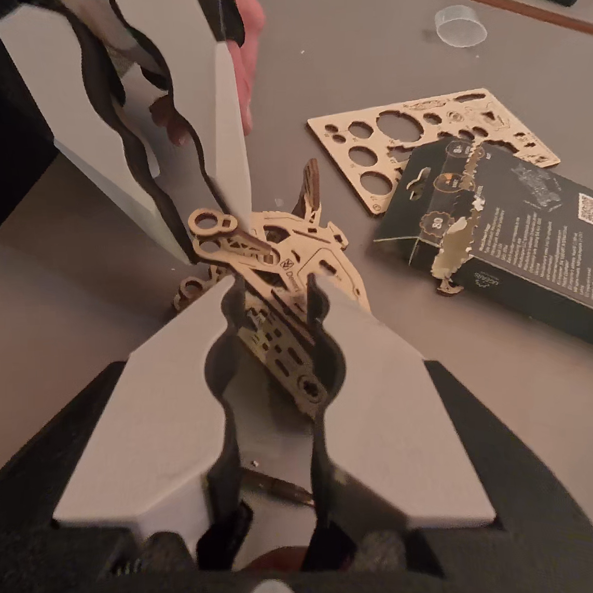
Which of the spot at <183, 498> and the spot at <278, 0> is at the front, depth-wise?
spot at <183, 498>
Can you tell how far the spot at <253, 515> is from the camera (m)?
0.158
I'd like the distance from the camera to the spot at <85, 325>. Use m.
0.186
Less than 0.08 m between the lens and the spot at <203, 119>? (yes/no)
No.
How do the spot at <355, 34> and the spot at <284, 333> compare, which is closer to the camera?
spot at <284, 333>
